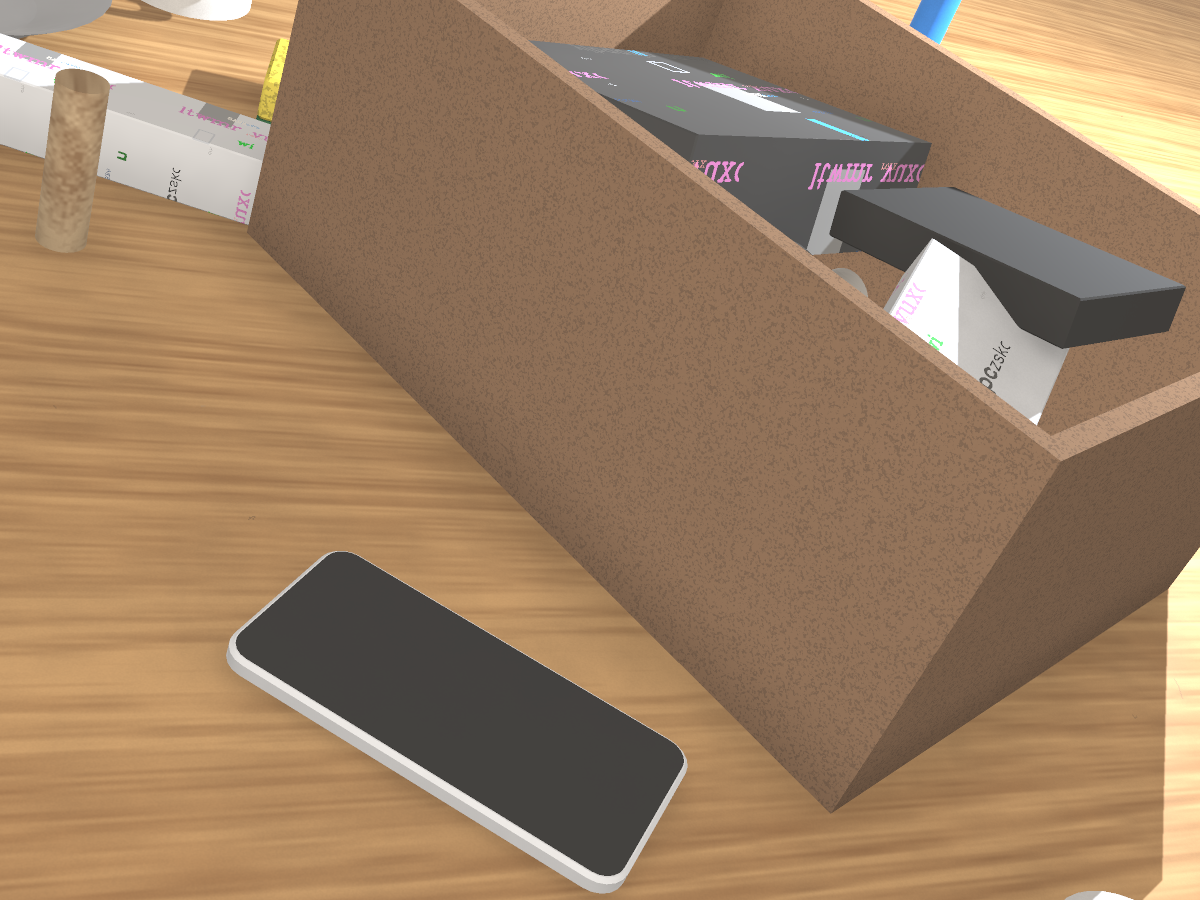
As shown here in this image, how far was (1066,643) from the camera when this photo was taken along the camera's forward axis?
0.64 m

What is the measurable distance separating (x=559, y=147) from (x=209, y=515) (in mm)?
194

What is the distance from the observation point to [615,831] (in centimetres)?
48.2

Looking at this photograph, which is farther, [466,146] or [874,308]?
[466,146]

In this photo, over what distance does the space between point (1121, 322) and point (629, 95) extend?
0.774ft

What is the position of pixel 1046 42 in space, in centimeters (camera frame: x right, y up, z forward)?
(48.3, 44.1, 156.8)

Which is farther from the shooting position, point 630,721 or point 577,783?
point 630,721

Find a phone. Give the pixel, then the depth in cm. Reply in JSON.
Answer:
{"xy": [463, 717], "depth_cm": 49.9}

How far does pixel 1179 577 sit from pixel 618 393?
0.36 m

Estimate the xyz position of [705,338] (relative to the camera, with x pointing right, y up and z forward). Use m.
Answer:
(0.038, 0.041, 0.527)

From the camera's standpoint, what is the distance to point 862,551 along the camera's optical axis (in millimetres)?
498

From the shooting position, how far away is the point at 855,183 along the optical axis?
2.329ft

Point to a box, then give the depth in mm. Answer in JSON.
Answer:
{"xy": [1014, 263], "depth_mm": 612}

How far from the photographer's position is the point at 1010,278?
607mm

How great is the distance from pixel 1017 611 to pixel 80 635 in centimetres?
33.0

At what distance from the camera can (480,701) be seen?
0.51 meters

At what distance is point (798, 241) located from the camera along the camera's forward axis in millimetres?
696

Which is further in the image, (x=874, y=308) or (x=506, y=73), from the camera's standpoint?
(x=506, y=73)

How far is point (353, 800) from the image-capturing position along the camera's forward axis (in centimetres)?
46.7
